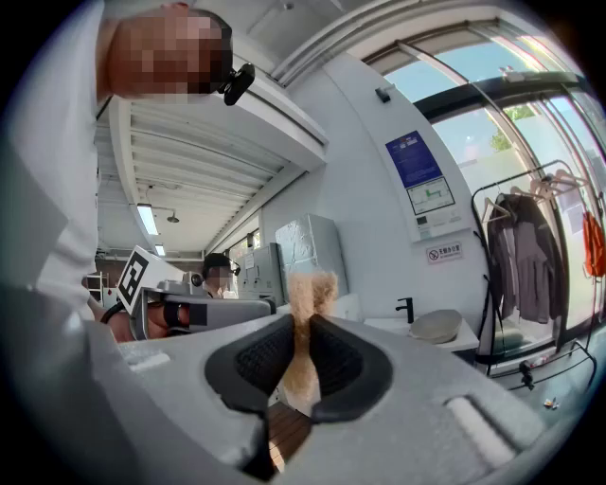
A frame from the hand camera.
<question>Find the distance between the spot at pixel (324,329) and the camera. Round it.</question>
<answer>Looks like 0.08 m.</answer>
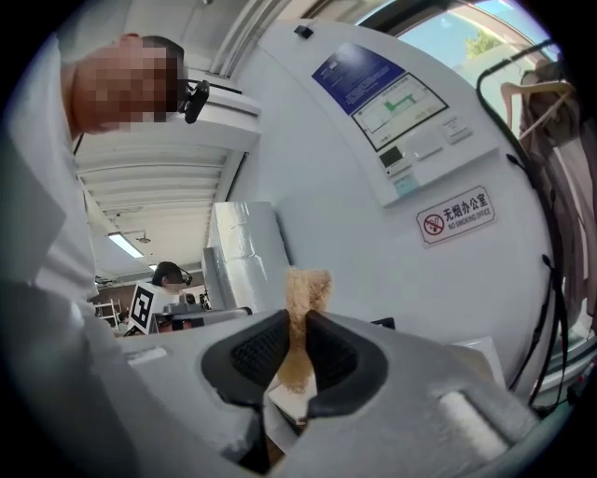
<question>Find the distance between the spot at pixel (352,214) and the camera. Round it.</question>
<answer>Looks like 0.57 m.</answer>
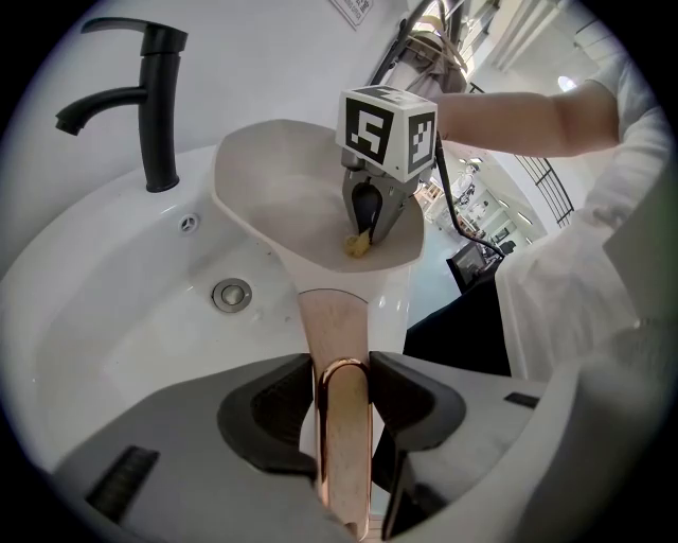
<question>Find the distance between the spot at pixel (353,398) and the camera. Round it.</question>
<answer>Looks like 0.08 m.</answer>
